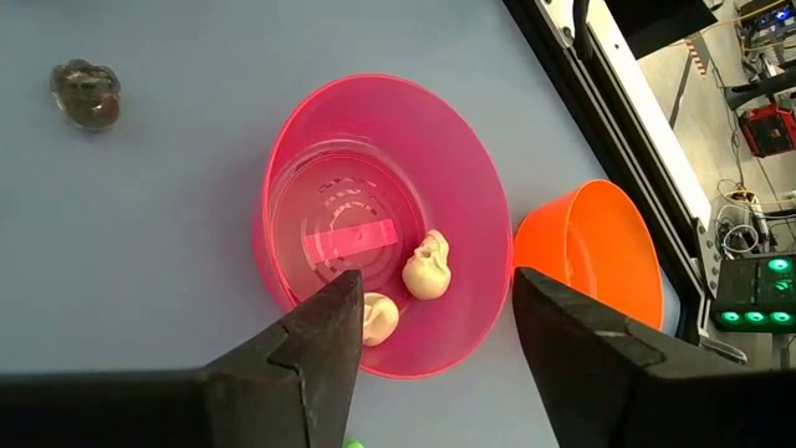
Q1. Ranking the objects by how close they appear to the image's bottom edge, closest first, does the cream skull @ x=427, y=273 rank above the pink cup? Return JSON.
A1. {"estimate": "yes"}

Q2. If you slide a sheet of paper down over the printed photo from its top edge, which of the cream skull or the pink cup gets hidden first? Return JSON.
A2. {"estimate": "the pink cup"}

